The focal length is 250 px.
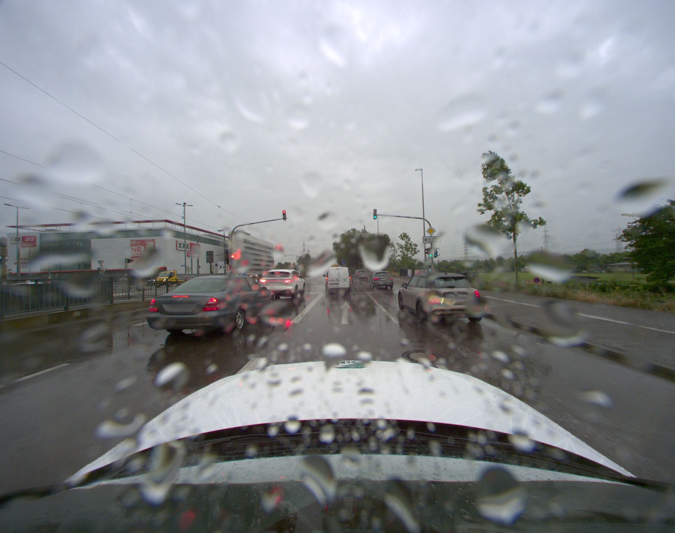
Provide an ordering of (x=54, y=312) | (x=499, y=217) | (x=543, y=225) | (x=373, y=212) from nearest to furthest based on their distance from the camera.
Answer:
(x=54, y=312)
(x=543, y=225)
(x=499, y=217)
(x=373, y=212)

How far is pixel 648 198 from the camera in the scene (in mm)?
28234

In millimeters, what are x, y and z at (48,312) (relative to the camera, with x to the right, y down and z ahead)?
(-8466, 1336, 7265)

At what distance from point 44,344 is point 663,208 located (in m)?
49.0

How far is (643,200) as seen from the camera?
28250 millimetres

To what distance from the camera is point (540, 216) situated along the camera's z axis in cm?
1345

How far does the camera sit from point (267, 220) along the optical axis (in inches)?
850

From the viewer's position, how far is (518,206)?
1539cm

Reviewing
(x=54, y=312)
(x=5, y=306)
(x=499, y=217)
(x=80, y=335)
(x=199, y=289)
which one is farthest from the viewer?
(x=499, y=217)

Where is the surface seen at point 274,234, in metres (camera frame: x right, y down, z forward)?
(-3.40, -1.51, 12.60)

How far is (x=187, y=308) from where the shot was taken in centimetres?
550

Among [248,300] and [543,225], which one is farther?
[543,225]

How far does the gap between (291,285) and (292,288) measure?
0.20 m

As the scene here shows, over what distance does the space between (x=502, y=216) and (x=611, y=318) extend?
10600 millimetres

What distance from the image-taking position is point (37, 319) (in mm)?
6760

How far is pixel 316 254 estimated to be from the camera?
16192mm

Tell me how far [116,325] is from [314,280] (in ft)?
31.3

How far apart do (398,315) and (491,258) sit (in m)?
15.1

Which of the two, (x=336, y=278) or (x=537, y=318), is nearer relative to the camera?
(x=537, y=318)

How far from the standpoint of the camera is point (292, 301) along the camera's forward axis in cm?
1286

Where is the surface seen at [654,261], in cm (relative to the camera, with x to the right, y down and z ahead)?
(3246, -31, 2625)

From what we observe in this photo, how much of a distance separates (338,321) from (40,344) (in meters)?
12.1

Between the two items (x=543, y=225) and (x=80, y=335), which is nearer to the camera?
(x=80, y=335)
